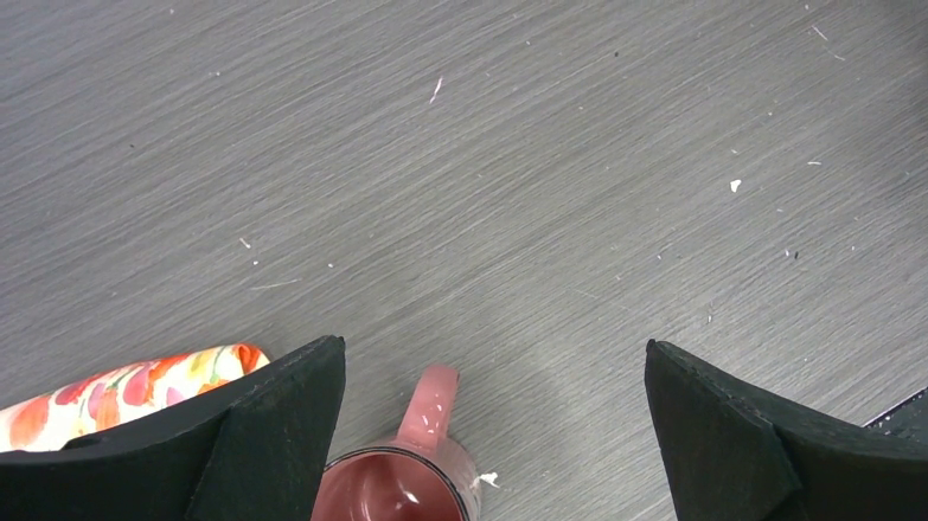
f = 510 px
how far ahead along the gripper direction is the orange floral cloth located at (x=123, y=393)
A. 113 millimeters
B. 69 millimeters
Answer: B.
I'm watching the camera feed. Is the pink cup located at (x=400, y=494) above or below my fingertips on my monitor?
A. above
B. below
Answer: B.
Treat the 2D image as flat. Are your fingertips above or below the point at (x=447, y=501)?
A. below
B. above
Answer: B.
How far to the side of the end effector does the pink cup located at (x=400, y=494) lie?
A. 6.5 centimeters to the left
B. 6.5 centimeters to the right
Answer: A.
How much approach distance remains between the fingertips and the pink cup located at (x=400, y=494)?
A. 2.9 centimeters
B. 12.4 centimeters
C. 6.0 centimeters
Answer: A.
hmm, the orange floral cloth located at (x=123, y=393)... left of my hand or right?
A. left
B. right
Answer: A.
